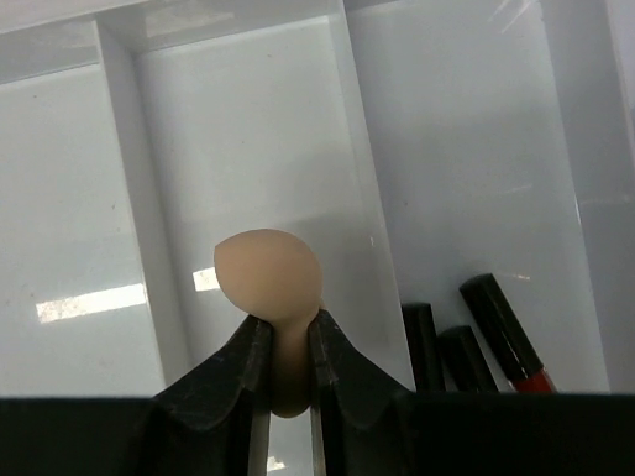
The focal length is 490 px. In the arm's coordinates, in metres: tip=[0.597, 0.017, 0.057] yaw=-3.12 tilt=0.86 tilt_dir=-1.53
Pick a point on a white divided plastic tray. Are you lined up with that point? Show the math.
White divided plastic tray: at (22, 203)
Spot straight below the gripper: (289, 318)
Gap right in the image ≈ -0.106 m
Gap up in the image ≈ 0.040 m
Image right, in the arm's axes = (cos(yaw), sin(yaw)) = (cos(-3.12), sin(-3.12)) = (-1.000, -0.022)
Image up, in the arm's axes = (-sin(yaw), cos(yaw)) = (0.022, -1.000)
Move = gap right × image right + gap up × image up = -0.106 × (-1.000, -0.022) + 0.040 × (0.022, -1.000) = (0.107, -0.038) m
Target = tip + move = (0.597, 0.017) + (0.107, -0.038) = (0.704, -0.021) m
Distance to move = √(0.107² + (-0.038)²) = 0.114 m
Lined up (within 0.02 m)? 0.114 ≥ 0.02, so no
